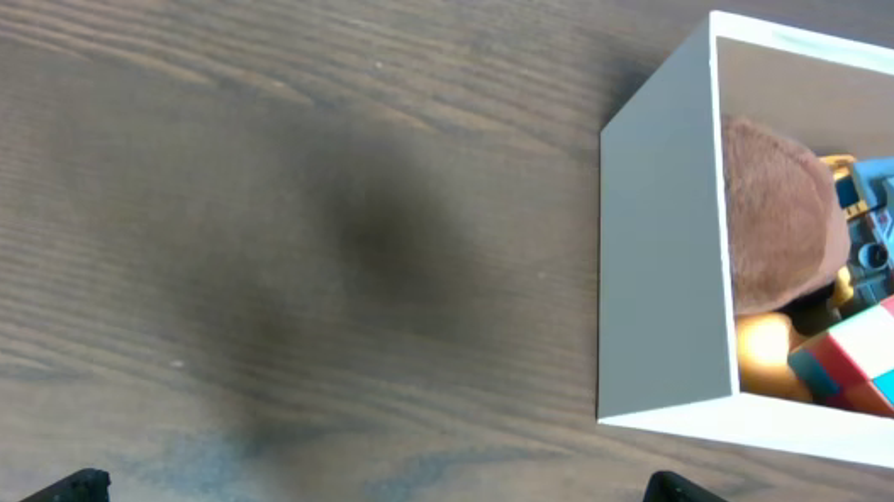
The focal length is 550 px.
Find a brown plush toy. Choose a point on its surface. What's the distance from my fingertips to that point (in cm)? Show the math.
Where the fingertips would meet: pixel (365, 501), depth ≈ 9.5 cm
Brown plush toy: pixel (784, 214), depth ≈ 25.2 cm
Ahead = object depth − fingertip depth = 25.2 − 9.5 = 15.7 cm
Right of the fingertips ≈ 19.2 cm
Down from the fingertips ≈ -7.6 cm
Total distance = √(ahead² + right² + down²) = √(15.7² + 19.2² + (-7.6)²) = 25.9 cm
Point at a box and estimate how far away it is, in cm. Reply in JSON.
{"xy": [815, 83], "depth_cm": 28.5}
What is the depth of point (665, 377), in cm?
24.5
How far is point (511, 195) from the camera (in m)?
0.333
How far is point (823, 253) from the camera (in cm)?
25.5
